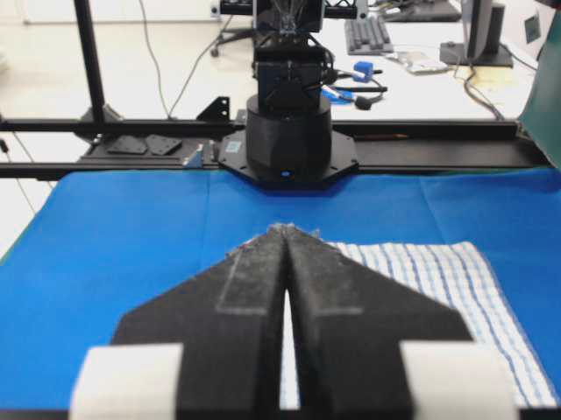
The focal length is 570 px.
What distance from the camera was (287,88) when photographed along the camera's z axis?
1.982 ft

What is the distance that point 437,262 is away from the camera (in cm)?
53.5

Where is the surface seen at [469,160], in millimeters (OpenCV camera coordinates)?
(241, -72, 713)

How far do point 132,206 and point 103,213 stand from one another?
0.032m

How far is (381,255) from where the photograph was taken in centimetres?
54.5

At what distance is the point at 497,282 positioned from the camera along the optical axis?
51.1cm

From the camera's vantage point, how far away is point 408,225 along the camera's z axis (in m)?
0.596

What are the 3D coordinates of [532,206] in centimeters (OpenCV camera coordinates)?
(27.9, -1.3, 62.2)

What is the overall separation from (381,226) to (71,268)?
312 millimetres

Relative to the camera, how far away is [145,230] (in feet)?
1.944

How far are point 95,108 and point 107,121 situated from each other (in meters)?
0.023

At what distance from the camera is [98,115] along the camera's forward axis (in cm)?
79.5

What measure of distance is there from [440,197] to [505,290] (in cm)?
16.4

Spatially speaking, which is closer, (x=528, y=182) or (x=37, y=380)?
(x=37, y=380)

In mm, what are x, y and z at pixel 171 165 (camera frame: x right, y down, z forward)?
(-134, -67, 725)

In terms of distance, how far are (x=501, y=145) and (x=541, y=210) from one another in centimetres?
16.2

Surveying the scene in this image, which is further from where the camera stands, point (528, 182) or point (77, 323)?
point (528, 182)

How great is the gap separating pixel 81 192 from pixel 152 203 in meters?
0.091

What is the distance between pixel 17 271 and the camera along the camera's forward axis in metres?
0.537

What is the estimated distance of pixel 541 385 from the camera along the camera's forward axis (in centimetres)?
41.2

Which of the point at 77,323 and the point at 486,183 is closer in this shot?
the point at 77,323
